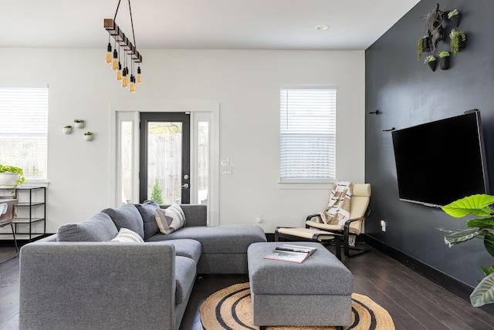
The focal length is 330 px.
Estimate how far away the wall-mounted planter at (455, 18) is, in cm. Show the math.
Edges: (456, 9), (456, 27)
True span: about 16.5 cm
Apparent span = 27 - 9 = 18 px
Depth = focal length * true span / apparent span = 330 * 16.5 / 18 = 302.5 cm
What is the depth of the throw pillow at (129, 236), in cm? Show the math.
Edges: (114, 237), (144, 241)
True span: about 23.6 cm
Apparent span = sqrt((144 - 114)^2 + (241 - 237)^2) = 30 px
Depth = focal length * true span / apparent span = 330 * 23.6 / 30 = 259.6 cm
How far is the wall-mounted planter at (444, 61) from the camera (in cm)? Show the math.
Edges: (444, 50), (444, 70)
True span: about 18.4 cm
Apparent span = 70 - 50 = 20 px
Depth = focal length * true span / apparent span = 330 * 18.4 / 20 = 303.6 cm
